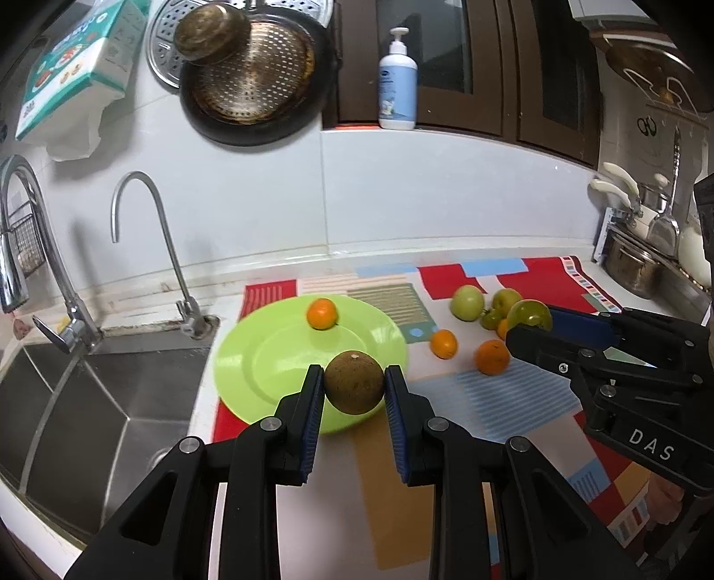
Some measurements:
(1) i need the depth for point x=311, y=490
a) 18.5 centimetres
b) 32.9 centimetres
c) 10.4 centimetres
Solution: a
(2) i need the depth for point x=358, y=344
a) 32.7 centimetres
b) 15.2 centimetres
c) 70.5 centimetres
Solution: a
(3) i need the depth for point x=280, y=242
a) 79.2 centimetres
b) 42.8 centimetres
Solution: b
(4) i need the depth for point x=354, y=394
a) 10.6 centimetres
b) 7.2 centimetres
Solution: a
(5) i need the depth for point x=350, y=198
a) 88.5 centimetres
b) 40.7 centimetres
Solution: b
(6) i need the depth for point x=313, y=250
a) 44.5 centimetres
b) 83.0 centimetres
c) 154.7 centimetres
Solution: a
